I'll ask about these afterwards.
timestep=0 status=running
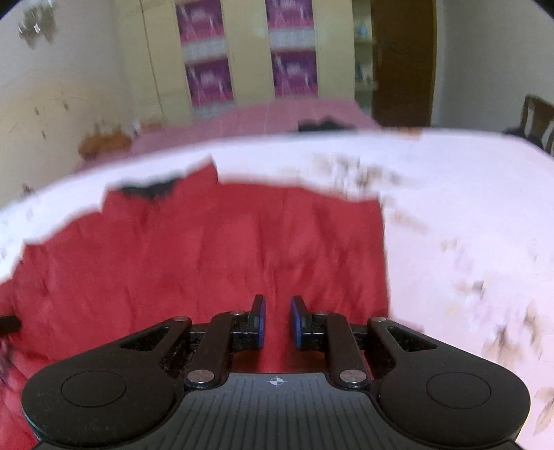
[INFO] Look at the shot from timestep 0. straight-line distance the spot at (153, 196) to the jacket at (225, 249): 173 millimeters
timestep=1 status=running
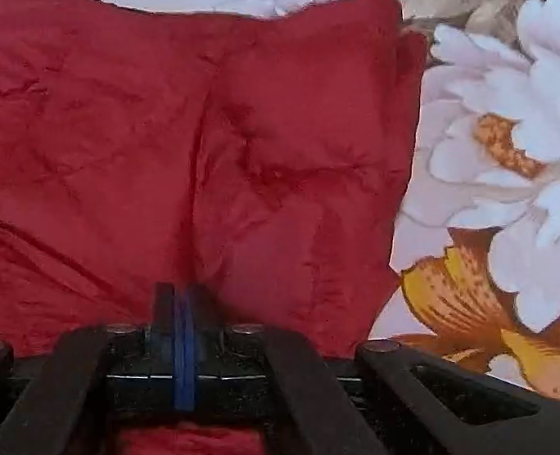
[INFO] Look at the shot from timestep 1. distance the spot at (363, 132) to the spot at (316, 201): 26 millimeters
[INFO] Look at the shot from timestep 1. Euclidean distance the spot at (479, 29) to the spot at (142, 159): 144 millimeters
